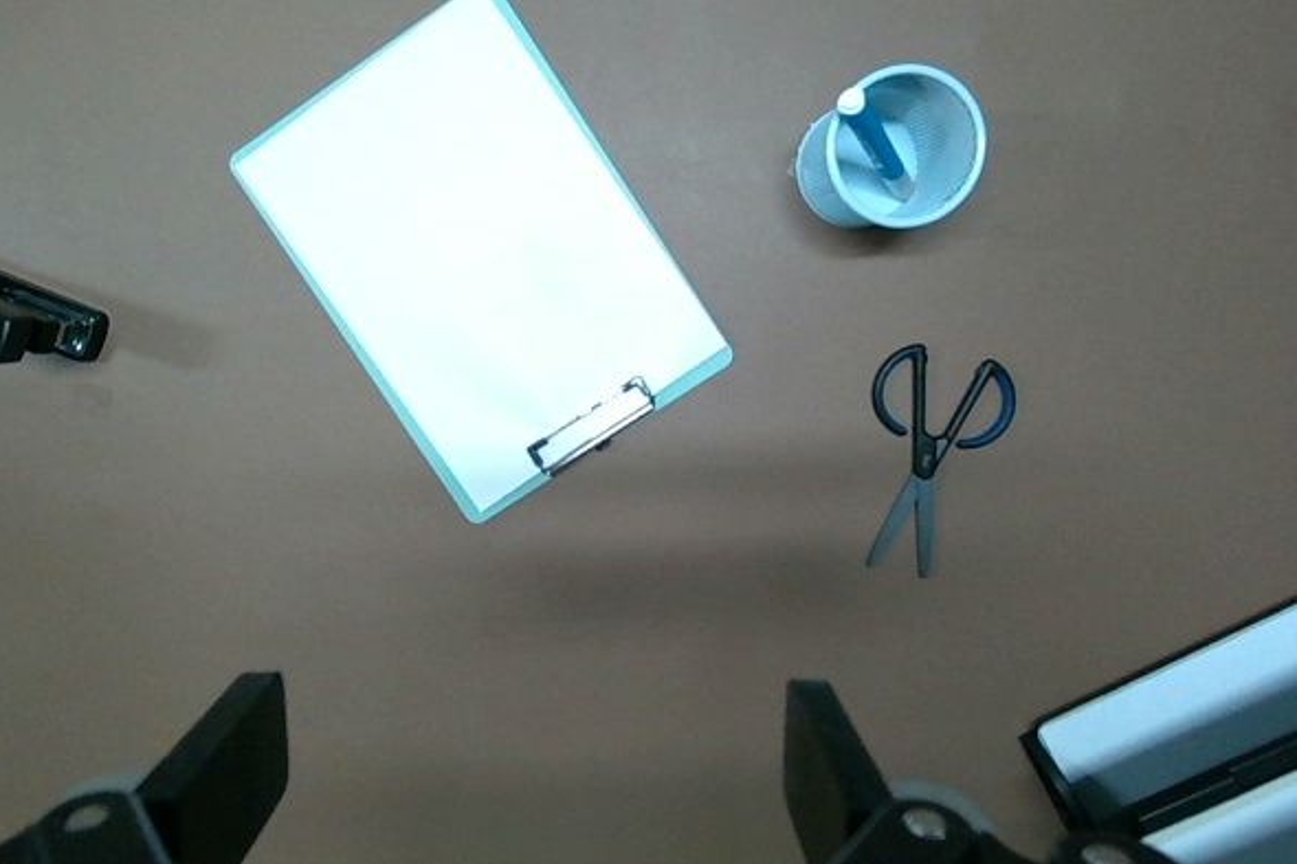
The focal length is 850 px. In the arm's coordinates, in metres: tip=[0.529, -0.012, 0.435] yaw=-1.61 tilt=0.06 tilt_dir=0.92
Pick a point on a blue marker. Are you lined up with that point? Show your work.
Blue marker: at (860, 117)
Going straight down, the gripper lands at: (606, 425)
Gap right in the picture ≈ 0.145 m
Gap up in the picture ≈ 0.182 m
Picture right, in the arm's axes = (cos(yaw), sin(yaw)) = (cos(-1.61), sin(-1.61)) = (-0.039, -0.999)
Picture up, in the arm's axes = (-sin(yaw), cos(yaw)) = (0.999, -0.039)
Move = gap right · picture right + gap up · picture up = 0.145 · (-0.039, -0.999) + 0.182 · (0.999, -0.039) = (0.176, -0.152) m
New position = tip + move = (0.529, -0.012) + (0.176, -0.152) = (0.705, -0.164) m
Length of the move = √(0.176² + (-0.152)²) = 0.233 m
Lined up (within 0.02 m)? 0.233 ≥ 0.02, so no
